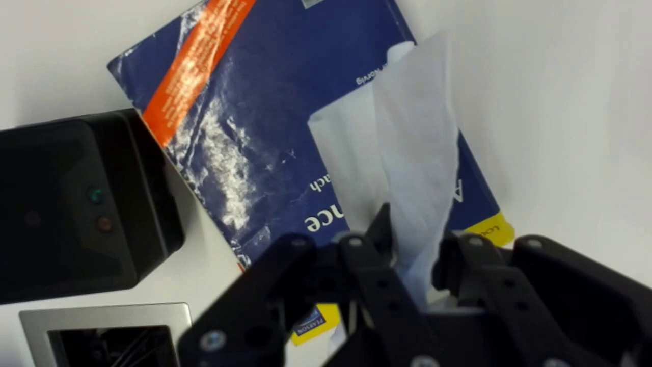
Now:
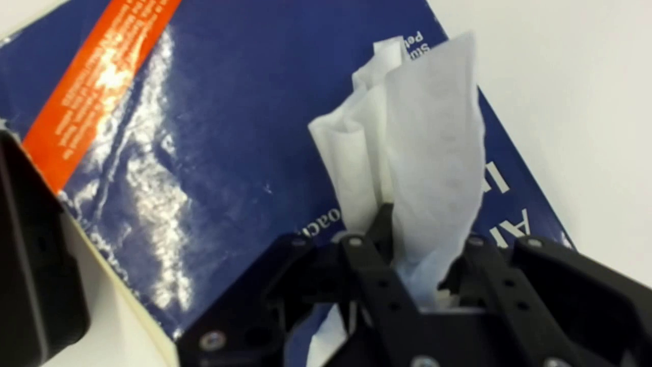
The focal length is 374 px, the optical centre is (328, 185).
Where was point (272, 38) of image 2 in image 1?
[299, 55]
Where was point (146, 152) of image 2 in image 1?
[217, 126]
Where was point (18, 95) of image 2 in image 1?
[138, 85]
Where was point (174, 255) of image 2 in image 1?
[233, 191]
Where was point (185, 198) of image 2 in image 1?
[240, 156]
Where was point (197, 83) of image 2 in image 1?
[250, 83]
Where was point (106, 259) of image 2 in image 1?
[192, 190]
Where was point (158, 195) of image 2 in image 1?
[224, 154]
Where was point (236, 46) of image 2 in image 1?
[276, 60]
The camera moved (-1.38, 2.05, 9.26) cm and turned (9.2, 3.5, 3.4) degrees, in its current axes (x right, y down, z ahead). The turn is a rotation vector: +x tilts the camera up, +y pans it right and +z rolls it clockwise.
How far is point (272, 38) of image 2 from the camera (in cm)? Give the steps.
Match in image 1: (299, 55)
Lens distortion: small
Corrected for the turn = (299, 55) rotated by (-9.2, -3.5, -3.4) degrees = (272, 121)
Disparity in y = 121 - 38 = 83 px
Pixels from centre = 121 - 185 = -64 px
Depth = (focal length * move down - pixels from centre * move ahead) / disparity = (374 * 2.05 - (-64) * 9.26) / 83 = (766.7 - (-592.64)) / 83 = 1359.34 / 83 = 16.4 cm
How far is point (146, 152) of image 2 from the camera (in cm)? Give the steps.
Match in image 1: (217, 126)
Lens distortion: small
Corrected for the turn = (217, 126) rotated by (-9.2, -3.5, -3.4) degrees = (191, 193)
Disparity in x = 191 - 146 = 45 px
Pixels from centre = 191 - 328 = -137 px
Depth = (focal length * move right - pixels from centre * move ahead) / disparity = (374 * (-1.38) - (-137) * 9.26) / 45 = (-516.12 - (-1268.62)) / 45 = 752.5 / 45 = 16.7 cm
